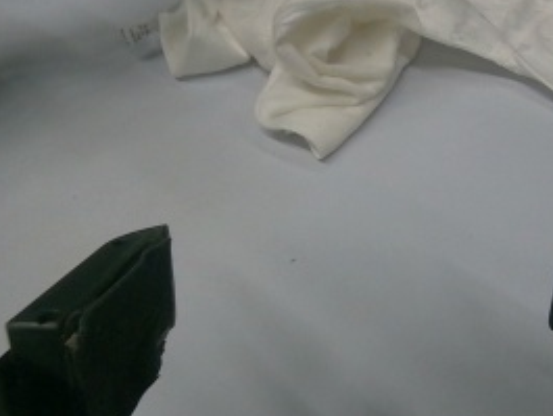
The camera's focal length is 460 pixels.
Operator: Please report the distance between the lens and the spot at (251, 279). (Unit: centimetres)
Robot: 18.4
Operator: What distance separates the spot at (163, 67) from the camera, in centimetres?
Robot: 31.4
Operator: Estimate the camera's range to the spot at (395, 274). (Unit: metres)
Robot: 0.173
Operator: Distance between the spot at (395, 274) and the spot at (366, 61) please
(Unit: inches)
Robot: 4.5
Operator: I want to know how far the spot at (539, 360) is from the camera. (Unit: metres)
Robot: 0.140
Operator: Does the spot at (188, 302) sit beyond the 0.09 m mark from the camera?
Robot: yes
